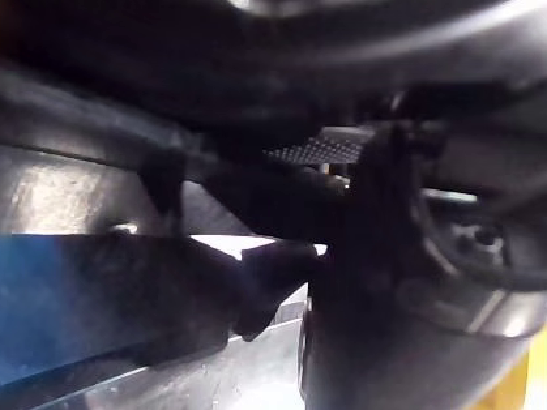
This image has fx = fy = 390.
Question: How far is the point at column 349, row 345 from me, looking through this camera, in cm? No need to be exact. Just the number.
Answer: 8

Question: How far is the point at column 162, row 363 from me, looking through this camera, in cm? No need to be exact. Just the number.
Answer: 10

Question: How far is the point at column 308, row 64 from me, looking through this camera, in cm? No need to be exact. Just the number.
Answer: 6

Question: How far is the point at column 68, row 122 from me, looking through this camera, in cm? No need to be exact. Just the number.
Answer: 7

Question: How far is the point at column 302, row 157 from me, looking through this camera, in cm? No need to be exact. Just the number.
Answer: 8

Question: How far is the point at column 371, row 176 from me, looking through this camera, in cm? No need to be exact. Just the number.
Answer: 7

